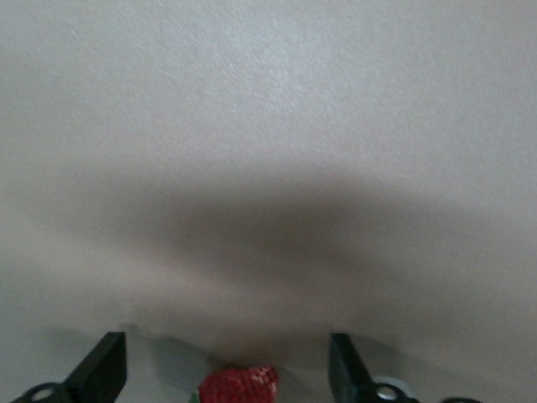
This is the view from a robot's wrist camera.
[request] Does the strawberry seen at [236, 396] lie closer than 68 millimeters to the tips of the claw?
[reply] Yep
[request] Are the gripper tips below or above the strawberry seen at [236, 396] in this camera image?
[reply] Above
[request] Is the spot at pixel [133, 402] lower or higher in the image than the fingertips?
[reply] Lower
